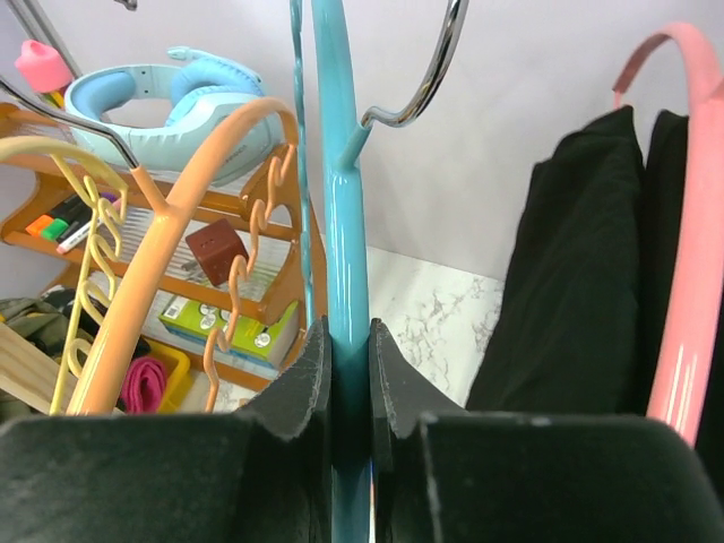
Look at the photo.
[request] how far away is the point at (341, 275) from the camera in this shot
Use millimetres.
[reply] 127
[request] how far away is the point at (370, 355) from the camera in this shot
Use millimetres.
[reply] 117
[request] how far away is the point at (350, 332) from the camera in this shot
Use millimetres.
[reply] 124
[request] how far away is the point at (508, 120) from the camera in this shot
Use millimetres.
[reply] 509
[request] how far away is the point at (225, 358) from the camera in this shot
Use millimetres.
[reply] 657
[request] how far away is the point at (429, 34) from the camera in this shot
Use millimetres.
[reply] 475
